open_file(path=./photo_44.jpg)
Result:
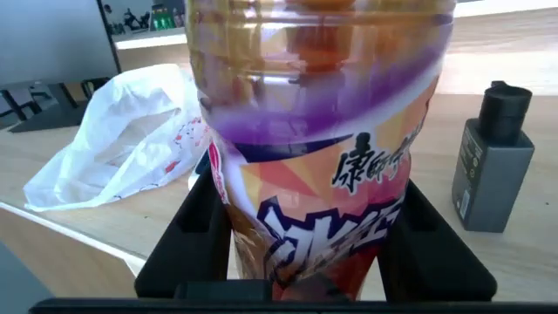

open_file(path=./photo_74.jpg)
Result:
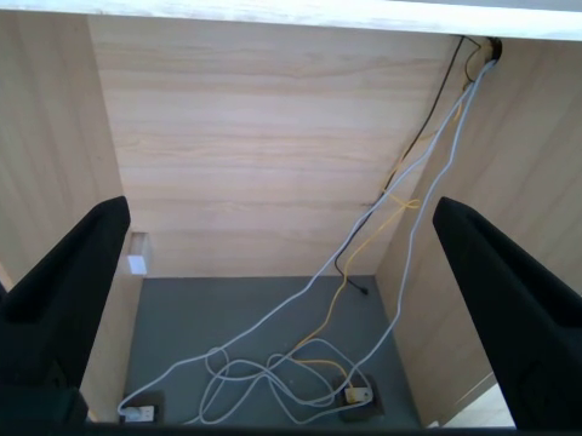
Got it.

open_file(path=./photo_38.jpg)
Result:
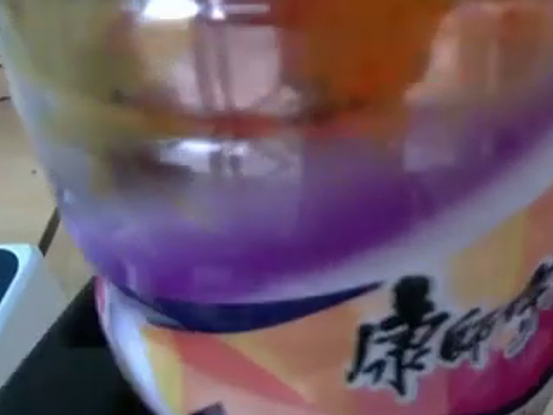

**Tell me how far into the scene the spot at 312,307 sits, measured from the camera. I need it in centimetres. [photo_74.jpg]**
about 124.4 cm

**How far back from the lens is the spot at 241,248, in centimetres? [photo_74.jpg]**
about 117.4 cm

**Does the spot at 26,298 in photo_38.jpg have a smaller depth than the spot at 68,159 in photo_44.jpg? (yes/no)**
yes

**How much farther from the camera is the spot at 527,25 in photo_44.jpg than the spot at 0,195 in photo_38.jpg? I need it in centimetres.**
11.0 cm

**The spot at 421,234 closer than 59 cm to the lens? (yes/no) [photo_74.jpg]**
no

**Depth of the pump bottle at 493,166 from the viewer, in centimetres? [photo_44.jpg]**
about 24.9 cm

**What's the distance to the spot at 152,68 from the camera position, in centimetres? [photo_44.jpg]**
about 59.7 cm

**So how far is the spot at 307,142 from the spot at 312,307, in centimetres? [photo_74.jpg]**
about 53.6 cm

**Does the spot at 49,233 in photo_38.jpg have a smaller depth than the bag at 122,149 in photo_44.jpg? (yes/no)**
yes

